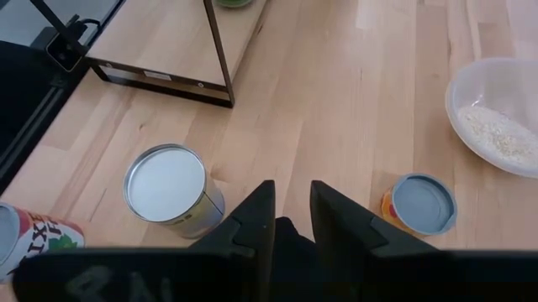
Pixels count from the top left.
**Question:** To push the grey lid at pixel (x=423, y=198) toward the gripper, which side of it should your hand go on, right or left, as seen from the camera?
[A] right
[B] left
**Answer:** [A] right

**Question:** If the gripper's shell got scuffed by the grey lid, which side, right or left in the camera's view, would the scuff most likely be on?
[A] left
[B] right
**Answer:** [B] right

